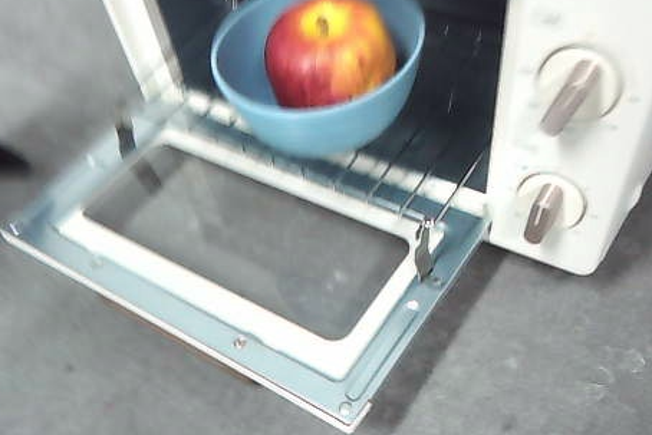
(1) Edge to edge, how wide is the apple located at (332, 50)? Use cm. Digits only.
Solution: 6.9
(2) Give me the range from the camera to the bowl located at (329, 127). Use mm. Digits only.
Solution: 348
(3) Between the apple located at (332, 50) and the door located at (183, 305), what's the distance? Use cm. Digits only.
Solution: 16.4
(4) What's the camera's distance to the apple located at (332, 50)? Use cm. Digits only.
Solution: 34.6
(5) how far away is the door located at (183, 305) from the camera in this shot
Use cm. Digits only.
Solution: 37.8
